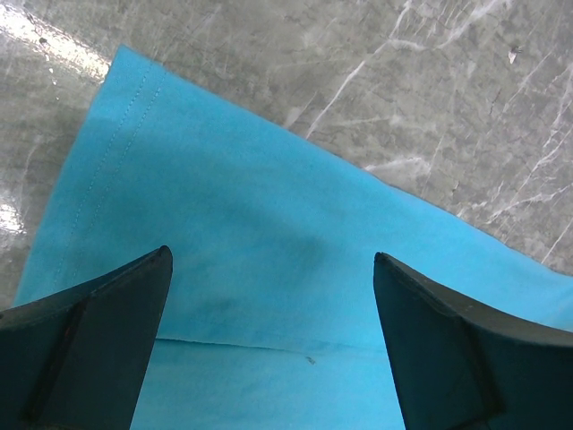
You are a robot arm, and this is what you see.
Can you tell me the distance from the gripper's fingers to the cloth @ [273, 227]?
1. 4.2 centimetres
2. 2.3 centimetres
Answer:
1
